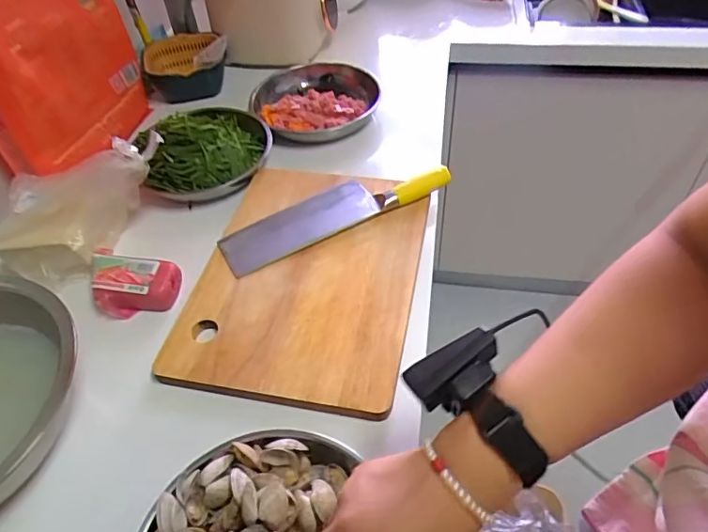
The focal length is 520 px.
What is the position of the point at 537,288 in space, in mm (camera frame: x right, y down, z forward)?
(602, 72, 1716)

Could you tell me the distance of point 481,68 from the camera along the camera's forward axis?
3.782 feet

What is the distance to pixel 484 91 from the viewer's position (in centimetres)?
114.2

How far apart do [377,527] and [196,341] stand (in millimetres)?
322

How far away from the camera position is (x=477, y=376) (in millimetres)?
356

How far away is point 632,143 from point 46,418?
4.264ft

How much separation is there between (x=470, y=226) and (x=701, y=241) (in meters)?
1.09

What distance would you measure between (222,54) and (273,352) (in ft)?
2.10

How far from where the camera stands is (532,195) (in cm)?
137.1

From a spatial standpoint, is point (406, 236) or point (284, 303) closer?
point (284, 303)

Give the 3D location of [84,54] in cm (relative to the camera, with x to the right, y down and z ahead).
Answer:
(-39.3, -30.8, 76.4)

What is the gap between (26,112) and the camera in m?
0.67

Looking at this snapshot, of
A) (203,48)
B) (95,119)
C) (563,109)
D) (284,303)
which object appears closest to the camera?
(284,303)

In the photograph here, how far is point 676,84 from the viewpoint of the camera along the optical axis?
3.657 feet

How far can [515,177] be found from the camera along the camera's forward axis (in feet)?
4.32

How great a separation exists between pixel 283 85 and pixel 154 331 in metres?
0.52

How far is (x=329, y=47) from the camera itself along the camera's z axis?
4.036 ft

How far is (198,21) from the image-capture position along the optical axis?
1036 millimetres

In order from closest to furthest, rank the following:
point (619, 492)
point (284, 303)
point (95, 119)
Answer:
point (619, 492)
point (284, 303)
point (95, 119)

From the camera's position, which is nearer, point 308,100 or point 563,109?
point 308,100

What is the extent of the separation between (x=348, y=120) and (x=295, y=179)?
6.15 inches

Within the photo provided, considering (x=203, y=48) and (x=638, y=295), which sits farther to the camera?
(x=203, y=48)

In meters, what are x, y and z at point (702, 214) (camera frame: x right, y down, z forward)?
(0.223, -0.033, 0.334)
